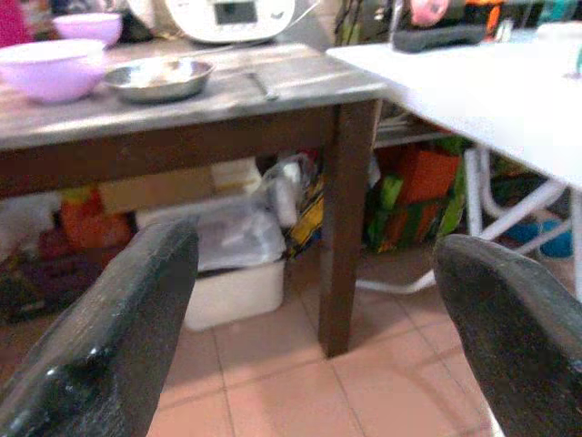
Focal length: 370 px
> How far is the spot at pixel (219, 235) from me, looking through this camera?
approximately 0.988 m
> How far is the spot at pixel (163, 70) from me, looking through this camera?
approximately 0.576 m
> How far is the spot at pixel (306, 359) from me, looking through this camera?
approximately 0.968 m
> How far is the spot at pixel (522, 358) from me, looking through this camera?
approximately 0.068 m
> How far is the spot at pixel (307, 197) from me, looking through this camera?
approximately 1.074 m
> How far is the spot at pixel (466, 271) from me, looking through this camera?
approximately 0.086 m
